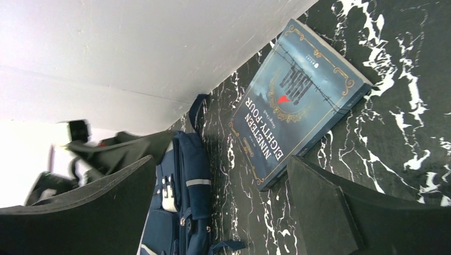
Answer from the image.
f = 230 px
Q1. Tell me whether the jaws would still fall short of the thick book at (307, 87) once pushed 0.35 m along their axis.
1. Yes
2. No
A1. 2

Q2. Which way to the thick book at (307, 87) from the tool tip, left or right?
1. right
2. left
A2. 1

